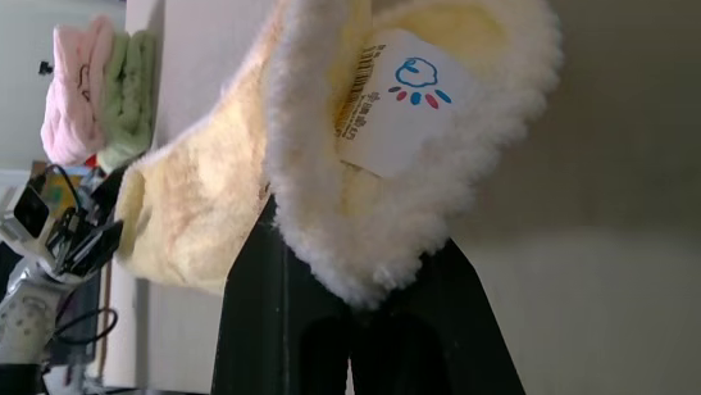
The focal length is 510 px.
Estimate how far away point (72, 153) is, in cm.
54.5
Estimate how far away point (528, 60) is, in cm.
8.9
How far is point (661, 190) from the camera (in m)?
0.09
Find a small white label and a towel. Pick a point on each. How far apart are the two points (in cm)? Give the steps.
Small white label: pixel (409, 90), depth ≈ 8.1 cm
Towel: pixel (69, 132), depth ≈ 52.2 cm
Gap across the image ≈ 24.4 cm
Depth gap = 52.2 - 8.1 = 44.1 cm
Total distance = √(gap across the image² + depth gap²) = √(24.4² + 44.1²) = 50.4 cm
